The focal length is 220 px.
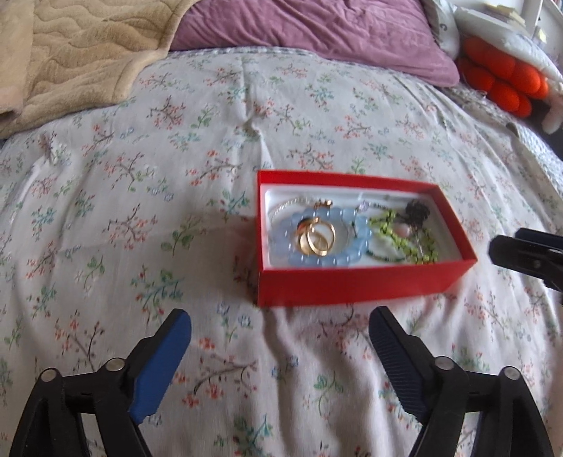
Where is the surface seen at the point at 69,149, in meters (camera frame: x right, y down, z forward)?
(-0.336, -0.139, 0.290)

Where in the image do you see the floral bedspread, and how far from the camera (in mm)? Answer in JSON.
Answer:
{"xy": [141, 211], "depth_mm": 225}

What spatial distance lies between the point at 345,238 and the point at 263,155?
14.7 centimetres

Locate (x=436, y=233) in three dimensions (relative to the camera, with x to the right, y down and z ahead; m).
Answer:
(0.142, -0.003, 0.209)

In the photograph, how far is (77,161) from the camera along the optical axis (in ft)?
0.93

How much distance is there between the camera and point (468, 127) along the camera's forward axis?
0.38 meters

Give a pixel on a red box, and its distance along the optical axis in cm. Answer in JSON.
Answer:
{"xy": [352, 285], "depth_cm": 17.0}

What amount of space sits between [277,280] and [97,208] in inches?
8.33

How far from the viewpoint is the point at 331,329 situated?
0.19 metres

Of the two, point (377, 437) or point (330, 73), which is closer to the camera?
point (377, 437)

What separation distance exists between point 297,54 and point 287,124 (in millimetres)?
242

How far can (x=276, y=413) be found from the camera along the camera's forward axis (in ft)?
0.48

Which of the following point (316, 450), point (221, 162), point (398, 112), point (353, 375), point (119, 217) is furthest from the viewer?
point (398, 112)

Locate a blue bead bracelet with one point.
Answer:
(299, 262)

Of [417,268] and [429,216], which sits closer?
[417,268]

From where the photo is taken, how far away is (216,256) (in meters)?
0.20

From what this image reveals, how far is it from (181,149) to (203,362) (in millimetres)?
231

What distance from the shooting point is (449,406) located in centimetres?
4.9

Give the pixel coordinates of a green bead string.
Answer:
(405,246)

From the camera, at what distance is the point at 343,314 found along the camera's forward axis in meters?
0.19

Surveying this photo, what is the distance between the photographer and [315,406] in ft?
0.50
